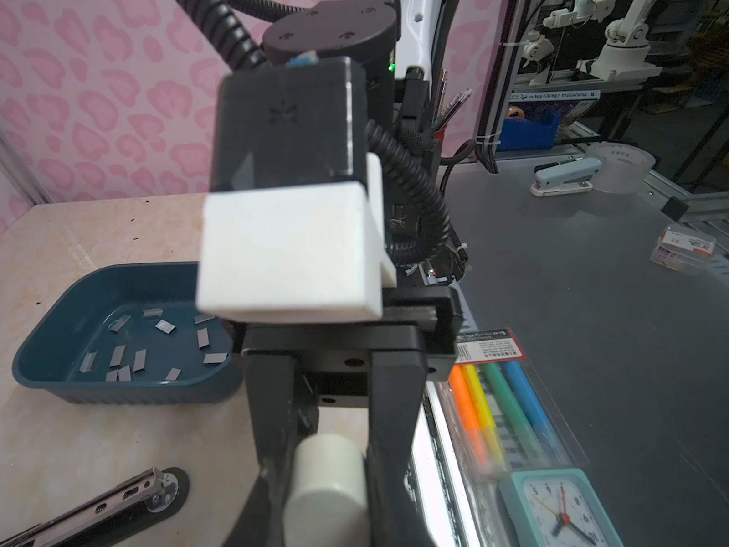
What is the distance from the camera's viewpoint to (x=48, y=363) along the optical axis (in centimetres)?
30.3

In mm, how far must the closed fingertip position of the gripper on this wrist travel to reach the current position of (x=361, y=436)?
238

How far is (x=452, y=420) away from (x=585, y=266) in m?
0.31

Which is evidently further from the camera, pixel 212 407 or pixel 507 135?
pixel 507 135

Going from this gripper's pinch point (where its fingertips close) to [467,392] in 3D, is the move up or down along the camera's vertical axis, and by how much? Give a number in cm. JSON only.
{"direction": "down", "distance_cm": 6.2}

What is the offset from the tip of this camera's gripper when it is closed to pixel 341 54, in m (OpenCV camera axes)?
(0.003, -0.128, 0.022)

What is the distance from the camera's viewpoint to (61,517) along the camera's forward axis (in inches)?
8.77

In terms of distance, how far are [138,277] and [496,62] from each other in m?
0.69

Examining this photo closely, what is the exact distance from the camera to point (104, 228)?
1.761 ft

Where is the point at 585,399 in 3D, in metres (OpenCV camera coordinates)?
(0.221, 0.120, 0.342)

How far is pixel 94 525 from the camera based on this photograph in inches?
8.91

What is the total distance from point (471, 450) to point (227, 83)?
1.055ft

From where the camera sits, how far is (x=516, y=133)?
71.2cm

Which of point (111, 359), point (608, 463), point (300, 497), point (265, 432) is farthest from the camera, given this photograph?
point (111, 359)

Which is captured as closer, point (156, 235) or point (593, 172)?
point (156, 235)

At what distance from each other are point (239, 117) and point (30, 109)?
84.0 centimetres

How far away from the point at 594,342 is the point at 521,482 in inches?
7.97

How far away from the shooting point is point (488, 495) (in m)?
0.28

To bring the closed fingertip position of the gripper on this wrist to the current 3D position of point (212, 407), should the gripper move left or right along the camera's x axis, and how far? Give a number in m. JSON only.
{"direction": "left", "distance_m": 0.156}

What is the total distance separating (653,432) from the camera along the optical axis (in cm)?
32.3

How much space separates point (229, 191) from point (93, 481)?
0.37 m

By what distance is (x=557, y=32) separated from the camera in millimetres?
987

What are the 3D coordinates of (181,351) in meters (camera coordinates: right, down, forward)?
(-0.230, 0.091, 0.358)

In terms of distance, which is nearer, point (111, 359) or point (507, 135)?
point (111, 359)

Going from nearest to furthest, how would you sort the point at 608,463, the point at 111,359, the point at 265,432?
the point at 265,432 < the point at 608,463 < the point at 111,359

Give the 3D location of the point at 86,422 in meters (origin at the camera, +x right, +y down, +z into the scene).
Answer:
(-0.304, 0.153, 0.299)

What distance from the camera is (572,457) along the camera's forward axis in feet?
0.97
